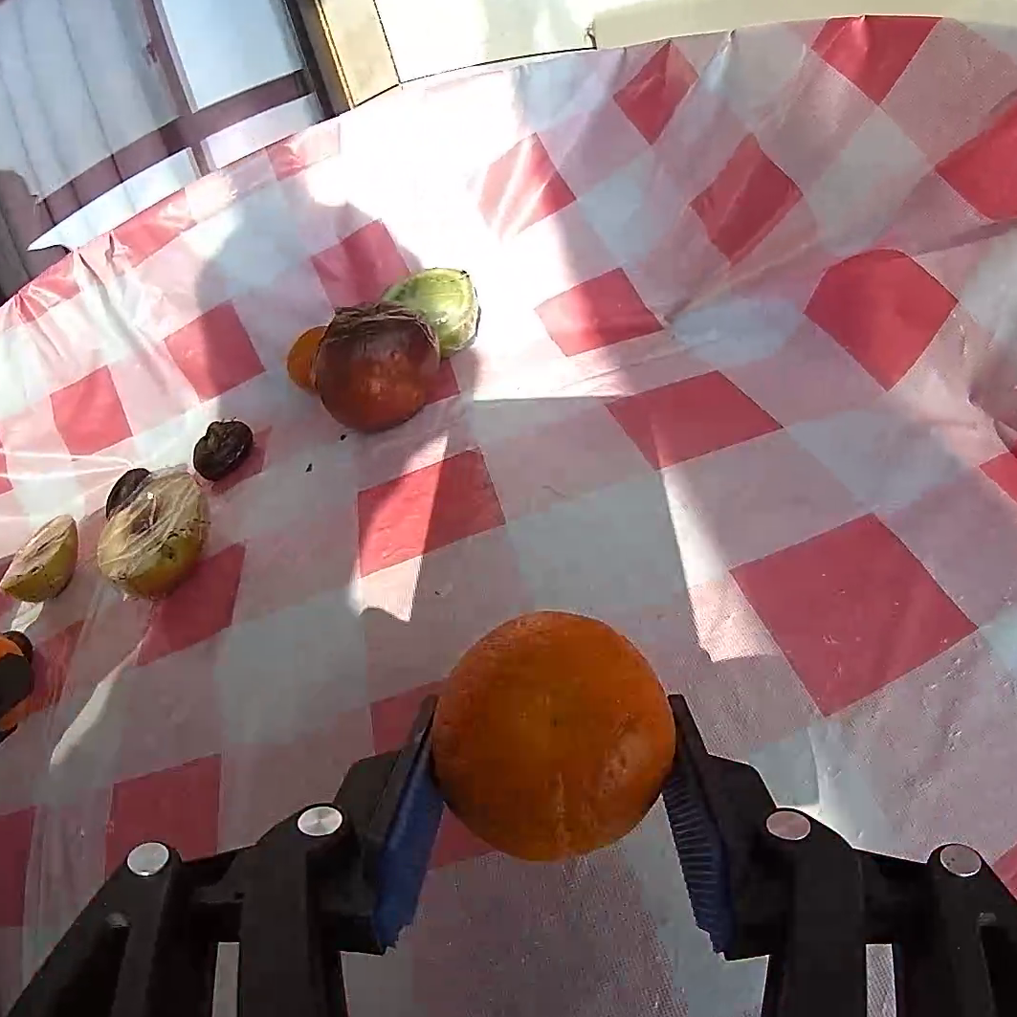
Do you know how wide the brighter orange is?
Approximately 4.2 cm

